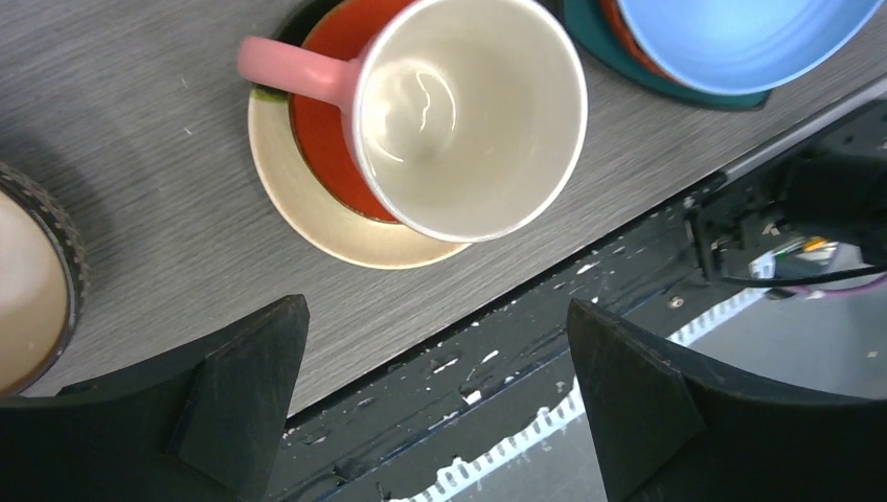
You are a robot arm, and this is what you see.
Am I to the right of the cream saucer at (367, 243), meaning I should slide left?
yes
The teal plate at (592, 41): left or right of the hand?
right
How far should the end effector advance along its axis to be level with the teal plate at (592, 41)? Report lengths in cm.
16.8 cm
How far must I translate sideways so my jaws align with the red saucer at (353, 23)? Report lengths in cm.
left: 4.0 cm
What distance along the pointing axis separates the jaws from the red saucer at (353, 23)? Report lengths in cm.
14.0 cm
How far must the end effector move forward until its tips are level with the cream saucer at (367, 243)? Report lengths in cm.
8.4 cm
